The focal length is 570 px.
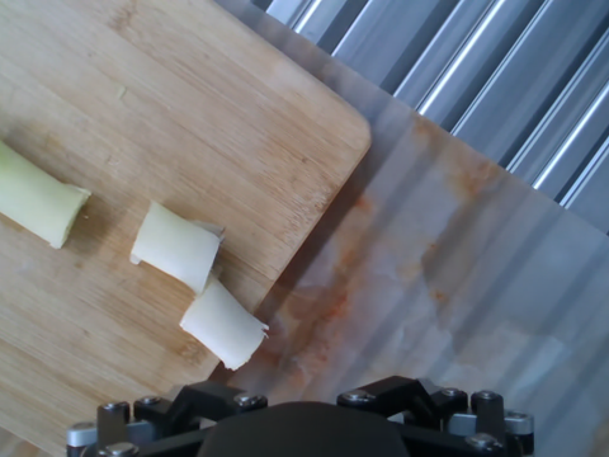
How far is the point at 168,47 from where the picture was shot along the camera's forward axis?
27.6 cm

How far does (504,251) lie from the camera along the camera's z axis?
331mm

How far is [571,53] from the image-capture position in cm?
31.9

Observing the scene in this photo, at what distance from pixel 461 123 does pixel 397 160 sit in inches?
1.63

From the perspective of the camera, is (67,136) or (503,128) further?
(503,128)

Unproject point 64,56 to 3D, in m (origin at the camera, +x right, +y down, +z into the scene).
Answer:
(-0.113, -0.081, 0.272)

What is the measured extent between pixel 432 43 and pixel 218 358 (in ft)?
0.660

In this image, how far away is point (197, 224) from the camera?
290 mm

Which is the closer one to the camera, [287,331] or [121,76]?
[121,76]

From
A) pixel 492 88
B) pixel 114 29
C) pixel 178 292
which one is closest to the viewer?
pixel 114 29

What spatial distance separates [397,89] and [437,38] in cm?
3.4

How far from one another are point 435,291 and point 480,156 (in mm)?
80

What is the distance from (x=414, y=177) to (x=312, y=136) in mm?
66

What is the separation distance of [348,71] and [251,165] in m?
0.074

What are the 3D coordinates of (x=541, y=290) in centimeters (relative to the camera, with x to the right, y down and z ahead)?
(13.9, 3.6, 33.7)

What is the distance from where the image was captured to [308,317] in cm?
32.4

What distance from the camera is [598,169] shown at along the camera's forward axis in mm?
331

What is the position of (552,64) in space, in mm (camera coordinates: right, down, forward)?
(139, -92, 319)

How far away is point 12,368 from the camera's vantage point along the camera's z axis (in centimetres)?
29.3

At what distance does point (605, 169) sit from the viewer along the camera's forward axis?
33.1 centimetres

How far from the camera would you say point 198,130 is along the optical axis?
11.18 inches

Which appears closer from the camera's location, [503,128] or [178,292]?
[178,292]

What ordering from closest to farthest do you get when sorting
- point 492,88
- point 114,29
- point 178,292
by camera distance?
point 114,29 → point 178,292 → point 492,88
